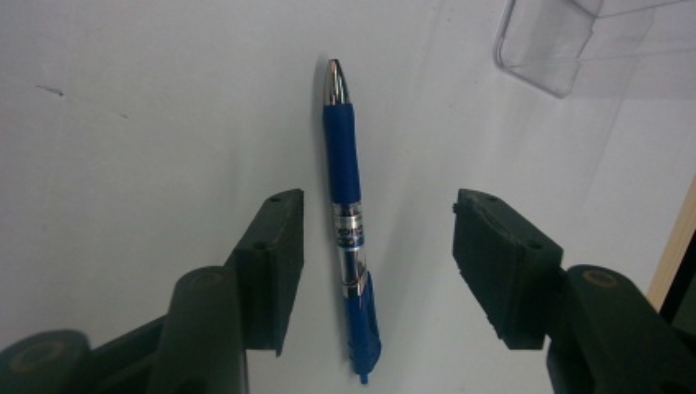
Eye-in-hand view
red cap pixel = Not in view
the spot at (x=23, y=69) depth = 0.10 metres
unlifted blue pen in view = Yes
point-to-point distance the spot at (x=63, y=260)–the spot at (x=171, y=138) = 0.05 metres
